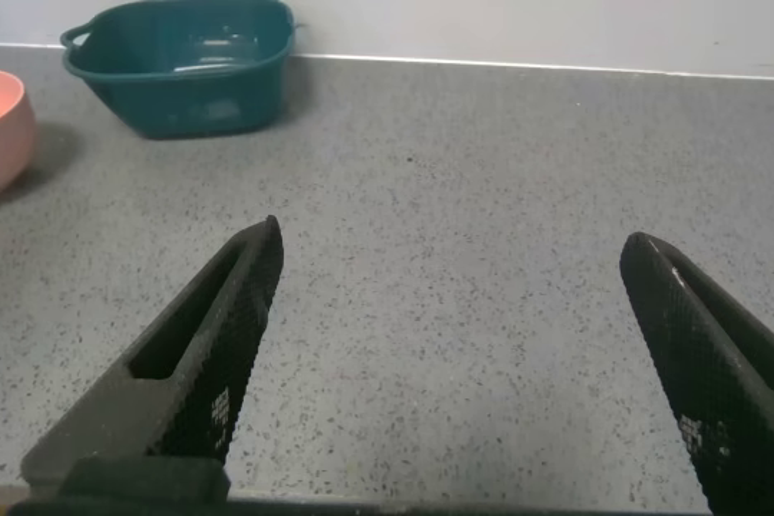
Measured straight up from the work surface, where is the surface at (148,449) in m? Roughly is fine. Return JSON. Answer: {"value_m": 0.20}
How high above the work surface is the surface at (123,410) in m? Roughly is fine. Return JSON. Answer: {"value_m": 0.19}
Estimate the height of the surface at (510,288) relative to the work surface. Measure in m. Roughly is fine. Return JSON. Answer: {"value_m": 0.00}
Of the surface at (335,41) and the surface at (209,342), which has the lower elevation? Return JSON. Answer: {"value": "surface at (335,41)"}
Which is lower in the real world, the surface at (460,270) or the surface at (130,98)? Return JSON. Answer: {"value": "surface at (460,270)"}
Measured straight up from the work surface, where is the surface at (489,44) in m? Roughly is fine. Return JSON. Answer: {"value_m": 0.03}
